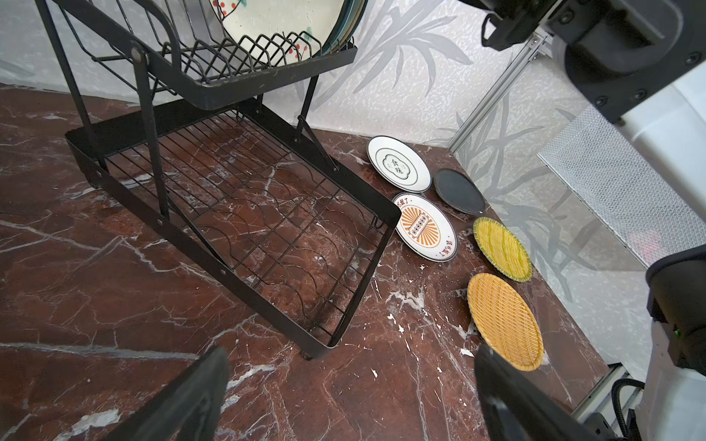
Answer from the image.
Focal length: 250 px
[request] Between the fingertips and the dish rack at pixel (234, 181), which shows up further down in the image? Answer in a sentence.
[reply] In the image, the fingertips appear further down.
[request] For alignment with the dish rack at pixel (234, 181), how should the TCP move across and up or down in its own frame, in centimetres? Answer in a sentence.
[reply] The sideways and vertical offset from the gripper's axis to the dish rack at pixel (234, 181) is 21.0cm left and 5.4cm down.
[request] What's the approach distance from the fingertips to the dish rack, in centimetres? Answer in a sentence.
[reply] The gripper's remaining advance to be level with the dish rack is 36.1cm.
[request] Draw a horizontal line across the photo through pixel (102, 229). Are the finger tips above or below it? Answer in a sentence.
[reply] The finger tips appear below pixel (102, 229) in the photo.
